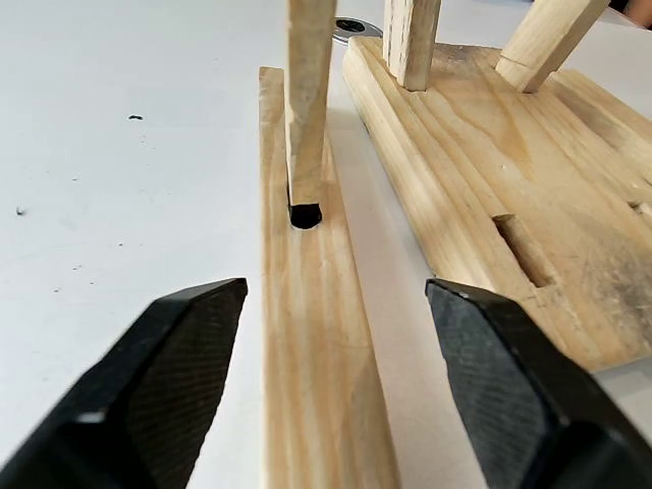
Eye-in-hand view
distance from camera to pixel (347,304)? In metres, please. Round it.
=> 0.11 m
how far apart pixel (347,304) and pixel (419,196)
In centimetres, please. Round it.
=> 7 cm
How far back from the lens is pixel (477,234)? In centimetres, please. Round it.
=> 13 cm
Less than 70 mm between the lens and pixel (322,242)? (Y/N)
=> N
